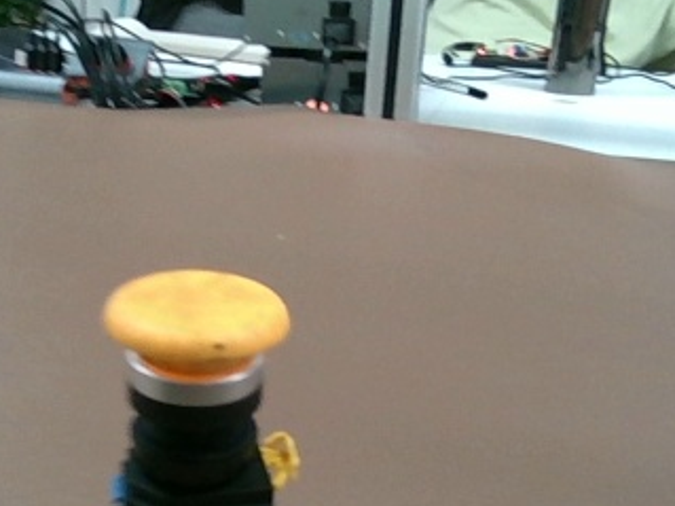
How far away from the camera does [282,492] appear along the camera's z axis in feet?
0.776

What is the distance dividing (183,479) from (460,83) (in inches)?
37.42

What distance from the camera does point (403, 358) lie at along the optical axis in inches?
12.71

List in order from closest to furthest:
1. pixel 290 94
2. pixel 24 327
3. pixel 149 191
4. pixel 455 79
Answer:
pixel 24 327, pixel 149 191, pixel 290 94, pixel 455 79

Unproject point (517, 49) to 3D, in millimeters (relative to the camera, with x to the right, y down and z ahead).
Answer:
(274, -312, 1304)

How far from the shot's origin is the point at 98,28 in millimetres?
877

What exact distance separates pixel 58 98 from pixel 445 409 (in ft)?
2.119

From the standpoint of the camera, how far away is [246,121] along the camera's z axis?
0.720 metres

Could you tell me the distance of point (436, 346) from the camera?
335 millimetres

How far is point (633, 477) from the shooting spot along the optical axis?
258 millimetres

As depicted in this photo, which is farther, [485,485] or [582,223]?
[582,223]

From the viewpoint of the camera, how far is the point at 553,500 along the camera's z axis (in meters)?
0.244

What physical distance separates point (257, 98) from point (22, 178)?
1.259ft

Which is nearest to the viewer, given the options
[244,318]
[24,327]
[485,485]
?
[244,318]

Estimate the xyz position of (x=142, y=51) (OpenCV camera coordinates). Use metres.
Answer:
(-0.217, -0.223, 0.903)

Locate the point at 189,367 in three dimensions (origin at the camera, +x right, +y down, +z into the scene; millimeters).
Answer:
(-29, 23, 159)

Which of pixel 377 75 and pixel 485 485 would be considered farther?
pixel 377 75

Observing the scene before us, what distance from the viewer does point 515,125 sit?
82.4cm

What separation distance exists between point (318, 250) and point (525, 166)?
246mm

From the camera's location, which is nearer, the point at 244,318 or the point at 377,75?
the point at 244,318

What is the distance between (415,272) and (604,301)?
0.088 meters

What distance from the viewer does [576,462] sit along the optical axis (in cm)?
26.3

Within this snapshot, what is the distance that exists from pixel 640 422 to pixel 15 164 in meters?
0.443
